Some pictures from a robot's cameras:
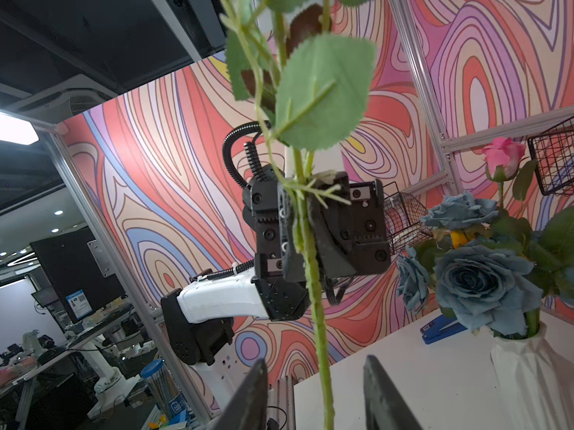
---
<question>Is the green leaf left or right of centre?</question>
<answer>right</answer>
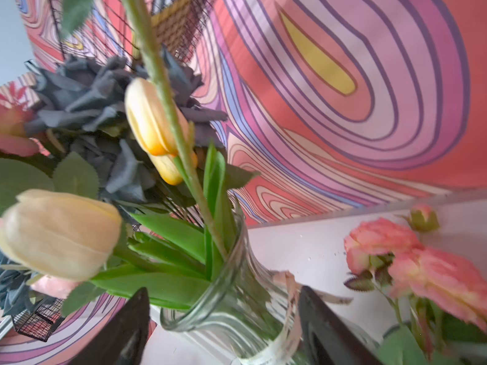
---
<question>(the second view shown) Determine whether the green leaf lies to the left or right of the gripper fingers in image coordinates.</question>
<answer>left</answer>
